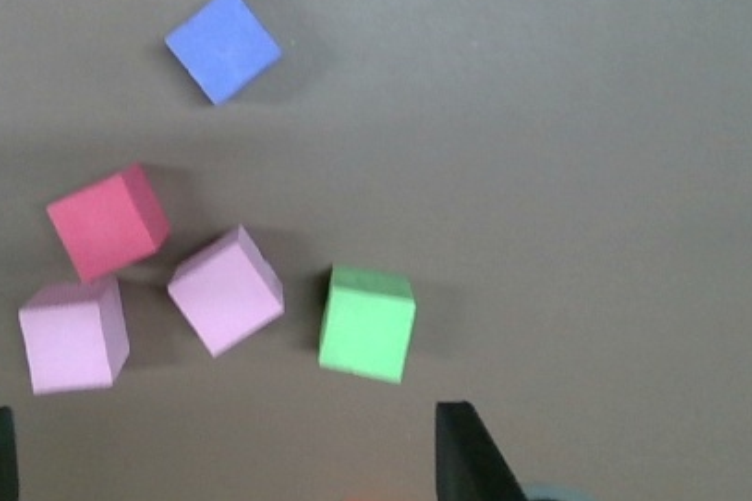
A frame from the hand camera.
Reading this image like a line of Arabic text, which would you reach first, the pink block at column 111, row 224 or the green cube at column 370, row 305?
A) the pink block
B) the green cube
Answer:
B)
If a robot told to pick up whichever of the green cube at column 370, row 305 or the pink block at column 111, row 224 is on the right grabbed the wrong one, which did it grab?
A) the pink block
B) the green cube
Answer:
A)
